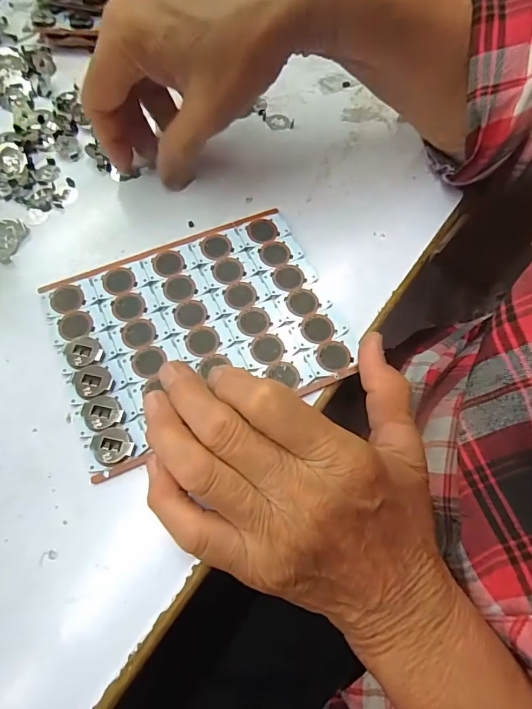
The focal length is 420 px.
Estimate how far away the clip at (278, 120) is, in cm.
30.2
